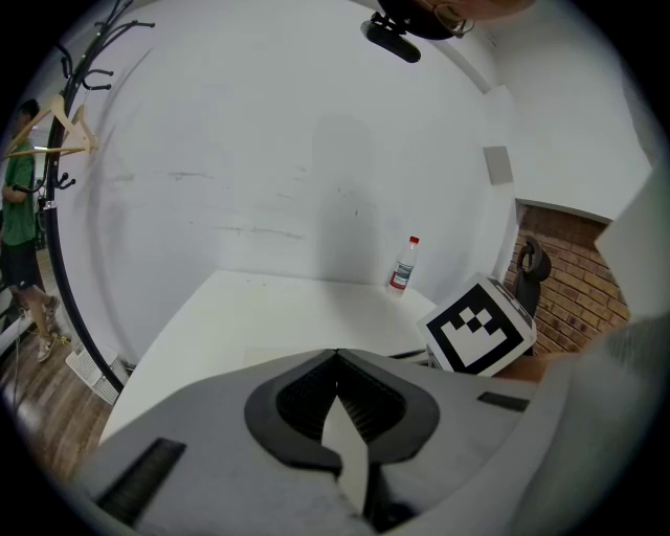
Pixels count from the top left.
The point at (x=440, y=377) is at a depth of 6 centimetres.
In the depth comparison of the point at (x=463, y=295) and the point at (x=281, y=152), the closer one is the point at (x=463, y=295).
Relative to the camera, the point at (x=268, y=146) sits at a depth of 39 centimetres.
From where the picture was taken, the point at (x=283, y=292) is about 43 centimetres away.
Seen from the camera, of the point at (x=336, y=150) and the point at (x=300, y=331) the further one is the point at (x=336, y=150).
distance from the point at (x=440, y=377) to the point at (x=268, y=146) is roughly 60 centimetres
